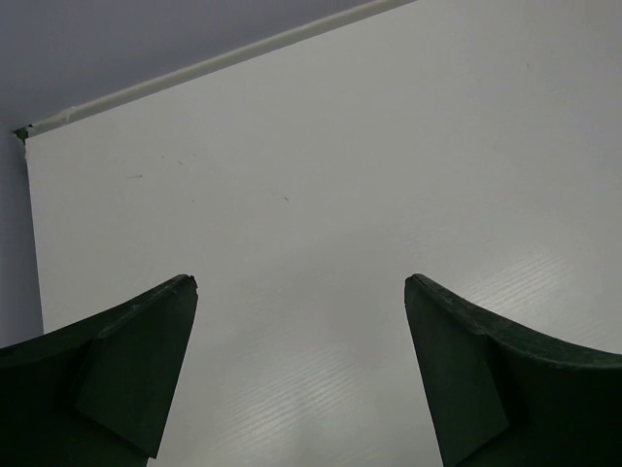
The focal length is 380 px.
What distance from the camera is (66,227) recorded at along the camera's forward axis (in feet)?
1.419

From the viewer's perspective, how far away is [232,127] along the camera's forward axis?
1.585 ft

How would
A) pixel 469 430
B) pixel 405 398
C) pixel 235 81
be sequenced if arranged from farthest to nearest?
pixel 235 81, pixel 405 398, pixel 469 430

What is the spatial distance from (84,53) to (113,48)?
3.6 centimetres

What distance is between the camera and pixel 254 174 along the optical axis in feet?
1.463

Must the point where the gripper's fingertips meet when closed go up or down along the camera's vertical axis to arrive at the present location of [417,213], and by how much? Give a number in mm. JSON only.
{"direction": "up", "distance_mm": 43}

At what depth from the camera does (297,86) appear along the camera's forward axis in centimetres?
50.8

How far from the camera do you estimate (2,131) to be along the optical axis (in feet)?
1.651

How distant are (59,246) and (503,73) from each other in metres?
0.579

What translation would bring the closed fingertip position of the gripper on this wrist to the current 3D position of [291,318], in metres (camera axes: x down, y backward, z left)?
(0.060, -0.214, 0.016)

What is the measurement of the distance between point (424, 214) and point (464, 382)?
32.7cm

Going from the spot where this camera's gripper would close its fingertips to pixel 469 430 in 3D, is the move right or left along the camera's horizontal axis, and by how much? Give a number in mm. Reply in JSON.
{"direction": "right", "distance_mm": 43}

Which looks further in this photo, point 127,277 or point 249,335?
point 127,277

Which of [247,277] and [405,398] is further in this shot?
[247,277]

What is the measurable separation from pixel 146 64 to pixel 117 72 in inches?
1.60

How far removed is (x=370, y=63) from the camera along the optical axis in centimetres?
51.6

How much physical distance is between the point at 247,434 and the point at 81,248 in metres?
0.272

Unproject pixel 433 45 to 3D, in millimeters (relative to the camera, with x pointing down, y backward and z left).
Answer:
(-268, -523, -167)

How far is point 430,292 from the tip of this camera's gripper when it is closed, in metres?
0.052

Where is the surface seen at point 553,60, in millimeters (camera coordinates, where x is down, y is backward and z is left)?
(-232, -491, -313)

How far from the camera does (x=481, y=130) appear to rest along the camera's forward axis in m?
0.448

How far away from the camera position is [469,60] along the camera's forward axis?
503mm

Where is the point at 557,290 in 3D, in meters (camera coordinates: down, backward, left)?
(0.048, -0.354, -0.229)

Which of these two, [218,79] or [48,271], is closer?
[48,271]

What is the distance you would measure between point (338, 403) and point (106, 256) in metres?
0.289

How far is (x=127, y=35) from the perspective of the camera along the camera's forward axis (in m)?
0.487

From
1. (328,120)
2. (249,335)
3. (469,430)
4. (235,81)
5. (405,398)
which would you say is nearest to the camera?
(469,430)
